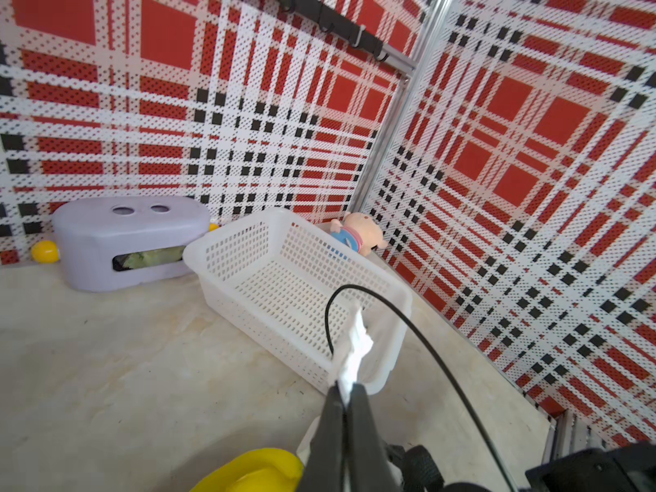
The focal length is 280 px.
Query: I'd like to know the distance between pixel (438,22) and pixel (520,346). I need it in inches. Round it.
Result: 30 inches
Query: What's the camera depth reading for pixel (438,22), in inches? Round it.
Result: 26 inches
Query: What depth would a depth sensor at the camera report for pixel (591,55), in inches? Round it.
Result: 19 inches
Query: the camera and pixel (336,44) more than 10 inches apart?
Result: Yes
